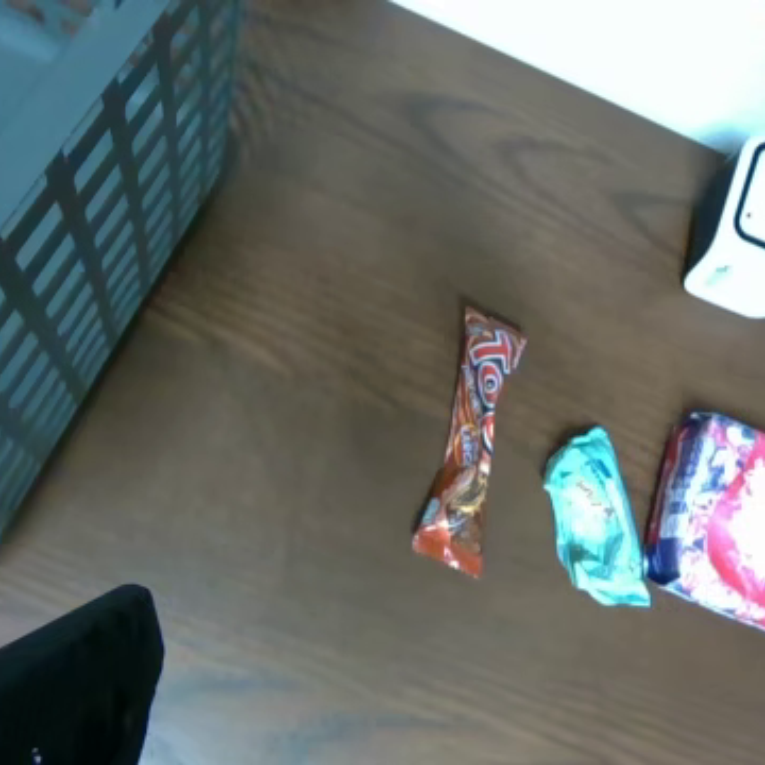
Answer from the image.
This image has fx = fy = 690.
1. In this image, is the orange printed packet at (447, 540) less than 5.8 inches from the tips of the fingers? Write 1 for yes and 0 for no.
0
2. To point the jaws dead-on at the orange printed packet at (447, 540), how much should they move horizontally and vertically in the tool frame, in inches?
Go 1 inch left and 8 inches down.
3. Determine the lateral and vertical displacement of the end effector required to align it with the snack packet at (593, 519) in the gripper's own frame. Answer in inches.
The gripper should go 3 inches right and 8 inches down.
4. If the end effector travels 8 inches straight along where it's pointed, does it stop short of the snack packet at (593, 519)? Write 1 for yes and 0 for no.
1
